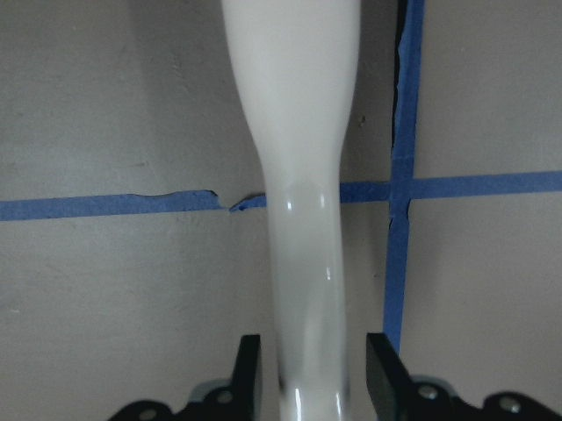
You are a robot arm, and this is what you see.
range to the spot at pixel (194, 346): 223 mm
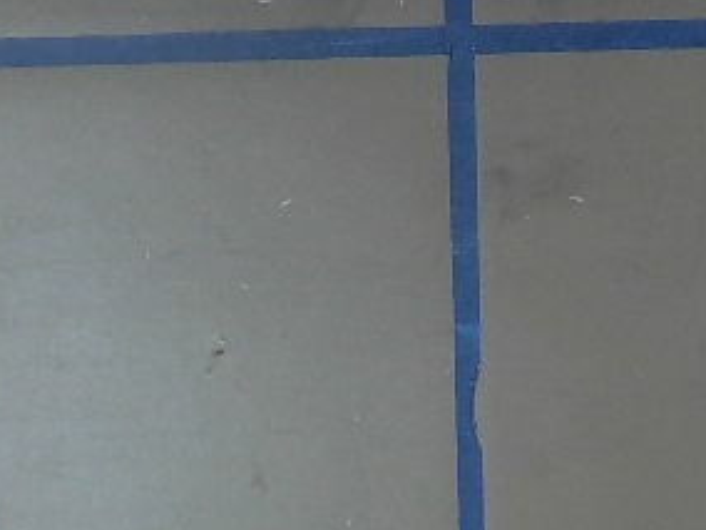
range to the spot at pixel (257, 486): 448 mm
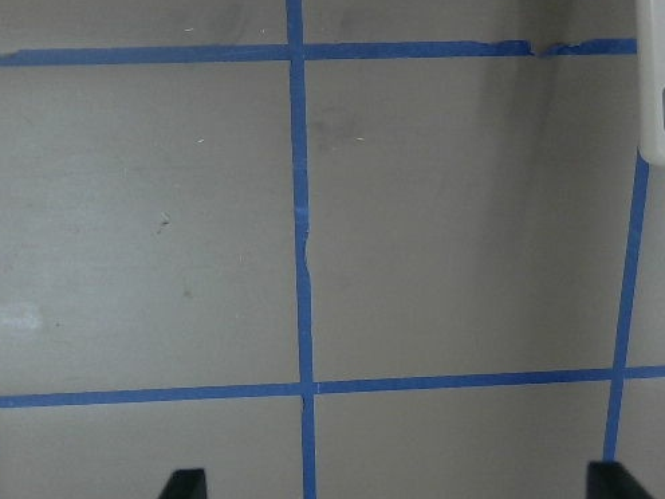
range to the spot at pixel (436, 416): 479 mm
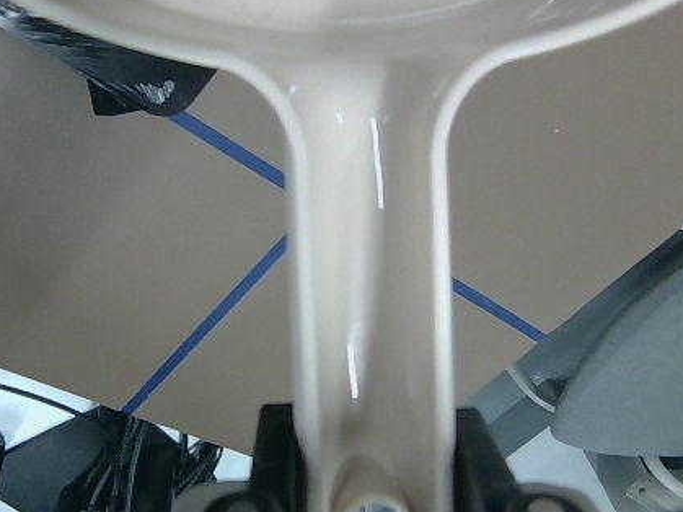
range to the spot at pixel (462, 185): 510 mm
